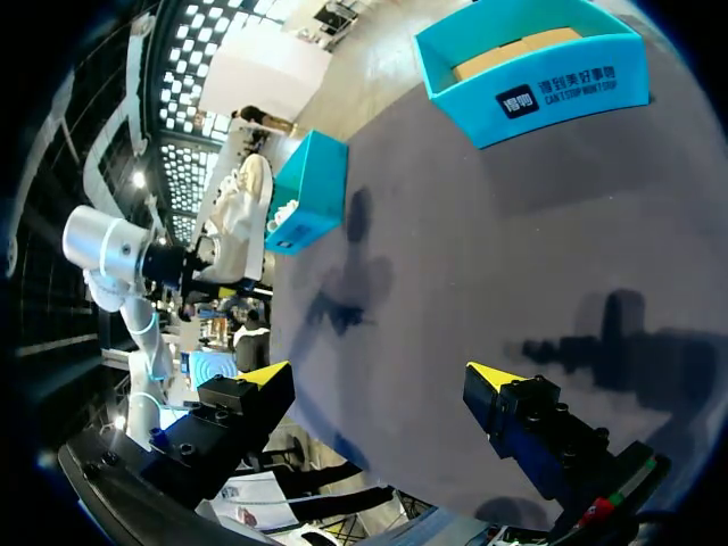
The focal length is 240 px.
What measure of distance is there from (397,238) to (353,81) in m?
3.858

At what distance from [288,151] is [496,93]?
5.307 m

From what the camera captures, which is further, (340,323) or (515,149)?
(340,323)

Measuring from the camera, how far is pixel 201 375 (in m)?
2.378

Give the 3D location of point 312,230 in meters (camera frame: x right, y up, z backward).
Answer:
(-0.202, 0.148, -0.687)

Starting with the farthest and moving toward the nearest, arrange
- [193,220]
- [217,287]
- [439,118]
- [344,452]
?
1. [193,220]
2. [344,452]
3. [439,118]
4. [217,287]

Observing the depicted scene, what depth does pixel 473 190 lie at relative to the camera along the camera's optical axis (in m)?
0.355

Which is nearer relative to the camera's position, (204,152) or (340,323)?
(340,323)

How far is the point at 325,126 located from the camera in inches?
121.45

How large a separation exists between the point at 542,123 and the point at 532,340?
1.078 ft

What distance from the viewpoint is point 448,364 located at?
34.9 centimetres

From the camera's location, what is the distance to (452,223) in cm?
38.2

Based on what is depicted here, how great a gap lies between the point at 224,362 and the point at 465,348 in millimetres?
3424

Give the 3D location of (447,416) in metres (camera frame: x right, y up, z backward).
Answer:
(0.109, -0.221, -0.329)

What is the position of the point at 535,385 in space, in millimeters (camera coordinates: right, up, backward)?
(60, -41, -72)

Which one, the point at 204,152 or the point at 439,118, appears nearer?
the point at 439,118

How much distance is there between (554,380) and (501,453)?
0.796 ft

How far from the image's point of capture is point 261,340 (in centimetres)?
161.3

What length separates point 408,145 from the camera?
1.598 feet

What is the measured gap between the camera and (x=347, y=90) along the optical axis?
112.03 inches

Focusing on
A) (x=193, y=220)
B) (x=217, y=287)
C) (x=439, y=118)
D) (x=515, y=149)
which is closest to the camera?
(x=515, y=149)

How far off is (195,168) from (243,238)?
842.1 centimetres

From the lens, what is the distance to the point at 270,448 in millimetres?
3186
